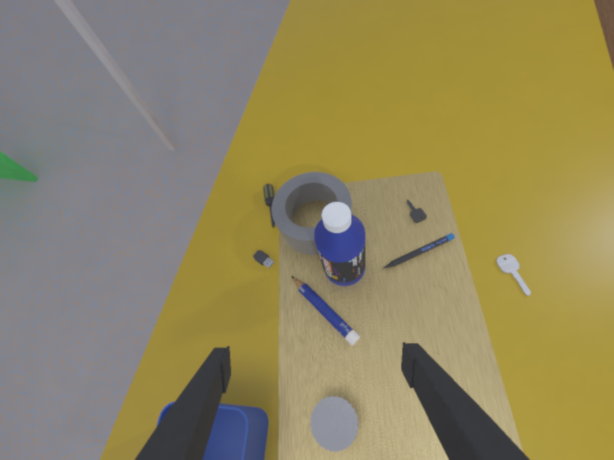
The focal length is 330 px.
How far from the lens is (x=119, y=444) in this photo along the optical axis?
40.6 centimetres

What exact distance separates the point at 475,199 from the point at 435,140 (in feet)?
0.418

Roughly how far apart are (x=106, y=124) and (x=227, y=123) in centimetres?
86.2

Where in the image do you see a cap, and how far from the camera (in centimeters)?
(334, 424), 36.0 centimeters

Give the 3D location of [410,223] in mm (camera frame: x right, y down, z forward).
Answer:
(152, -9, 483)

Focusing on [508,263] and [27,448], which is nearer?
[508,263]

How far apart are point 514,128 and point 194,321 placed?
0.583 meters

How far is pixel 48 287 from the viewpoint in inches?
63.48

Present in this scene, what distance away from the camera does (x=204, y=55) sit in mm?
2337

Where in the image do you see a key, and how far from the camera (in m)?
(416,213), 0.485 m

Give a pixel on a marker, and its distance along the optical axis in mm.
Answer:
[327, 311], 426 mm

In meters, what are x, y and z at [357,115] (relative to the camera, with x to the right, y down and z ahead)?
(0.093, -0.211, 0.602)

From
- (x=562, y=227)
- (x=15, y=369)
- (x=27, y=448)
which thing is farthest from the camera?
(x=15, y=369)

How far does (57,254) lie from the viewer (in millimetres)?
1702

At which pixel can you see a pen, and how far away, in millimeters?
[420,250], 452 millimeters

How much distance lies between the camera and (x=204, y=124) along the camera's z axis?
199.4 cm

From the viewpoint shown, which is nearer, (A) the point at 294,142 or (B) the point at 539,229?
(B) the point at 539,229

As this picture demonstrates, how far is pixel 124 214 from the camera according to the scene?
1758 mm

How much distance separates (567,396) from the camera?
1.172 feet

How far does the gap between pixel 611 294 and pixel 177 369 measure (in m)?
0.555

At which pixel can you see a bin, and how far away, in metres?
(234, 432), 0.389 metres

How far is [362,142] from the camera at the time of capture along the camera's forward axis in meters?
0.571

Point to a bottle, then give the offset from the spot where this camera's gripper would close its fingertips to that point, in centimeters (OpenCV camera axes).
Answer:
(341, 244), offset (3.2, -5.1, 18.5)
